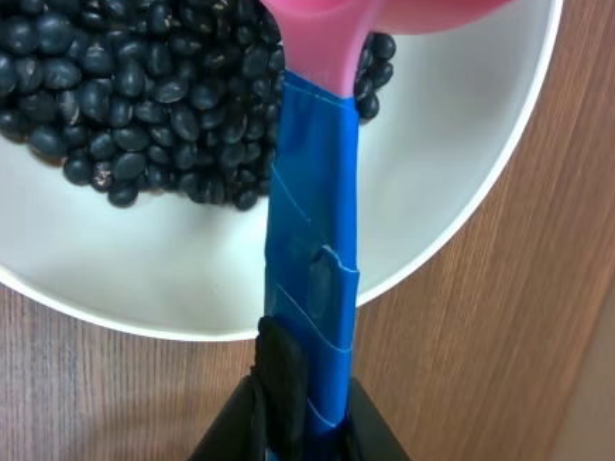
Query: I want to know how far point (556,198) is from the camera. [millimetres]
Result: Roughly 306 mm.
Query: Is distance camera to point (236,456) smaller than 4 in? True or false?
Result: True.
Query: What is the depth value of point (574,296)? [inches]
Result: Point (574,296) sits about 13.8 in away.
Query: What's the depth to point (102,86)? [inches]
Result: 5.0 in.
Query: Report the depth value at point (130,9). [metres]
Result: It's about 0.130 m away.
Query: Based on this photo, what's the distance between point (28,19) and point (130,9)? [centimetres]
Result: Estimated: 2.7 cm.
